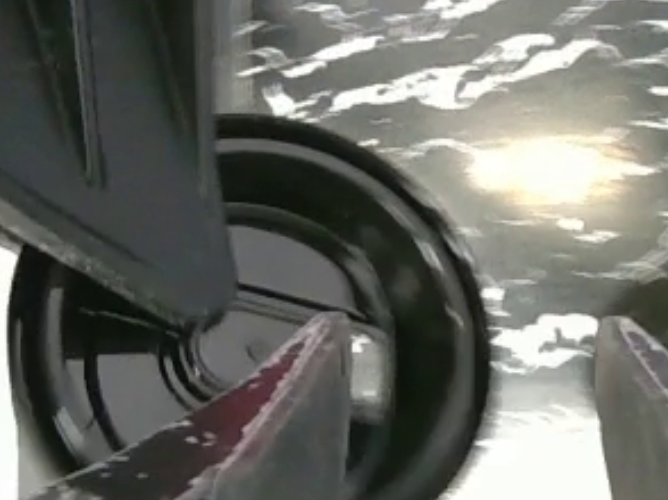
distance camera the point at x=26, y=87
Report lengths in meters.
0.145 meters
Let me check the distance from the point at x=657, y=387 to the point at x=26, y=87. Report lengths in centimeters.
10.4 centimeters
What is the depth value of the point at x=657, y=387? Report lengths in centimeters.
10.3 centimeters
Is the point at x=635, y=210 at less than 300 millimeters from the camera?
no
